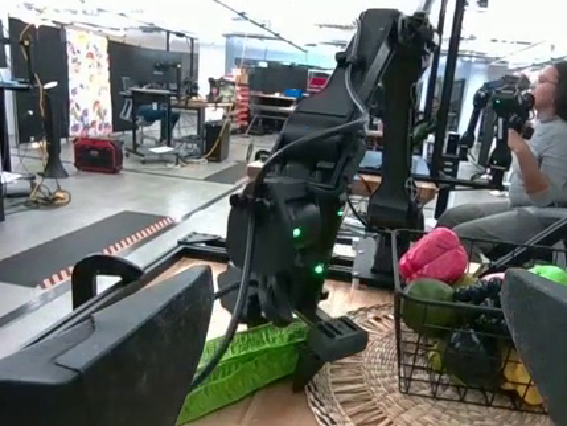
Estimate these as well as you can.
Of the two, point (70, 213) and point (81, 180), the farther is point (81, 180).
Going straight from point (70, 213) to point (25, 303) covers 1.53 metres.
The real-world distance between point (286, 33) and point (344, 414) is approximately 5.38 metres.
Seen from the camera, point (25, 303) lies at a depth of 2.22 metres.
